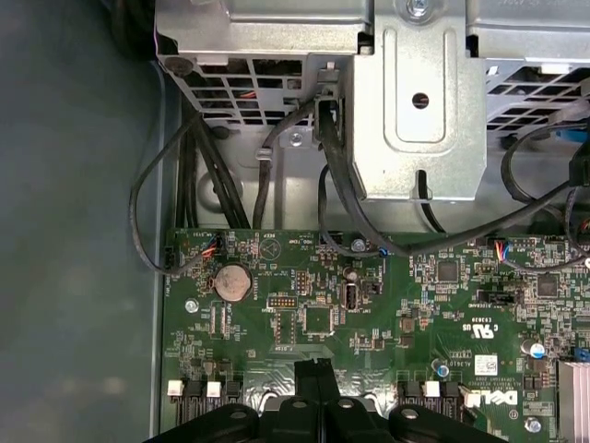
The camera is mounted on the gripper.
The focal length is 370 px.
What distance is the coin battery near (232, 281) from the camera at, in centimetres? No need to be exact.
20 cm.

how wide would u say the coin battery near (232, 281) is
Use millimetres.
22 mm.

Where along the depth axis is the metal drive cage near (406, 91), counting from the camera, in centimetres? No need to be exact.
13 cm.

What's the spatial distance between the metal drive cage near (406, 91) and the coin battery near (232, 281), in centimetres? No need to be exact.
13 cm.

